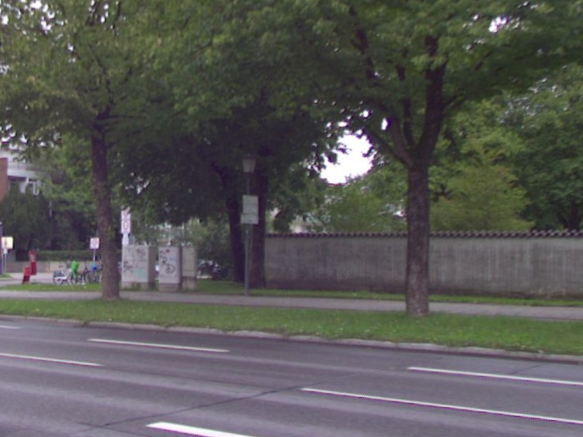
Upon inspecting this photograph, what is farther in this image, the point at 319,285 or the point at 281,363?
the point at 319,285

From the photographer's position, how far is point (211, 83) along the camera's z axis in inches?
772

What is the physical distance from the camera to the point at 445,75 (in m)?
17.7

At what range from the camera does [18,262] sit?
7087cm

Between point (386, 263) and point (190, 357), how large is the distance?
709 inches

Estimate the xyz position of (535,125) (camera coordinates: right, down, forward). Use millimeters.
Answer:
(13688, -5288, 54927)

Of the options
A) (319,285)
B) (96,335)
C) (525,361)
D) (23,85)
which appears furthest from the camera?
(319,285)

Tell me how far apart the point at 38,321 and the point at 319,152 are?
15.0 m

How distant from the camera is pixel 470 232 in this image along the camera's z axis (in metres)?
29.3

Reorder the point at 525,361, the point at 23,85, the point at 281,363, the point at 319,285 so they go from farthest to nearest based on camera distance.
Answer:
the point at 319,285, the point at 23,85, the point at 525,361, the point at 281,363

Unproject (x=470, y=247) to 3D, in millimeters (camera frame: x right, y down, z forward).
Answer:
(5460, 906, 29267)

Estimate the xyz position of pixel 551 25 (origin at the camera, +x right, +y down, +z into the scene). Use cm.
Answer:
(412, -310, 1557)

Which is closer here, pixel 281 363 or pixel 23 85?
pixel 281 363

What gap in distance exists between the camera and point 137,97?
22.3 meters

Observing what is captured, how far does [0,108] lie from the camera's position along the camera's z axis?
1871cm

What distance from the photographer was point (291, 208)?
138ft

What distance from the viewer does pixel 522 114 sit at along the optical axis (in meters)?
56.9

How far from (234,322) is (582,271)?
1352 cm

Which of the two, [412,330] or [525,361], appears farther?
[412,330]

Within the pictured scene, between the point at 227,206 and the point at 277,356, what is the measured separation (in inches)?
1068

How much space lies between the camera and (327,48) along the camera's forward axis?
54.7 ft

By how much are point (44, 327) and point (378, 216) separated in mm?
17219

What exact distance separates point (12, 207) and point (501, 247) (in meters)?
50.3
